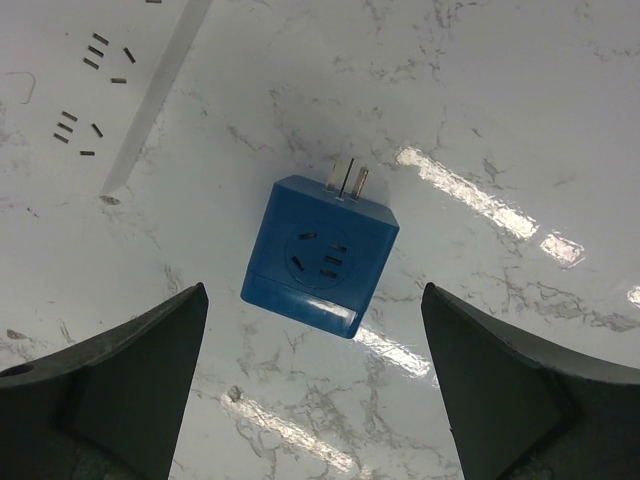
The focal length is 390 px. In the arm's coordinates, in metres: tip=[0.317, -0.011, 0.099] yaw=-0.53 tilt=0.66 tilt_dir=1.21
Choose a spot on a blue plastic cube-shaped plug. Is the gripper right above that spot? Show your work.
Blue plastic cube-shaped plug: at (320, 255)
Going straight down, the gripper lands at: (322, 273)
Error right in the image ~ 0.000 m
Error up in the image ~ 0.008 m
Image right, in the arm's axes = (cos(yaw), sin(yaw)) = (cos(-0.53), sin(-0.53)) = (0.863, -0.506)
Image up, in the arm's axes = (-sin(yaw), cos(yaw)) = (0.506, 0.863)
Move = error right * image right + error up * image up = 0.000 * (0.863, -0.506) + 0.008 * (0.506, 0.863) = (0.004, 0.007) m
Target = tip + move = (0.317, -0.011) + (0.004, 0.007) = (0.321, -0.004) m
Length of the move = sqrt(0.004**2 + 0.007**2) = 0.008 m
Lined up (within 0.02 m)? 0.008 < 0.02, so yes
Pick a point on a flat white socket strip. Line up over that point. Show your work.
Flat white socket strip: at (60, 90)
Going straight down, the gripper lands at: (322, 273)
Error right in the image ~ -0.133 m
Error up in the image ~ 0.085 m
Image right, in the arm's axes = (cos(yaw), sin(yaw)) = (cos(-0.53), sin(-0.53)) = (0.863, -0.506)
Image up, in the arm's axes = (-sin(yaw), cos(yaw)) = (0.506, 0.863)
Move = error right * image right + error up * image up = -0.133 * (0.863, -0.506) + 0.085 * (0.506, 0.863) = (-0.072, 0.141) m
Target = tip + move = (0.317, -0.011) + (-0.072, 0.141) = (0.245, 0.130) m
Length of the move = sqrt((-0.072)**2 + 0.141**2) = 0.158 m
Already lined up (within 0.02 m)? 0.158 >= 0.02, so no
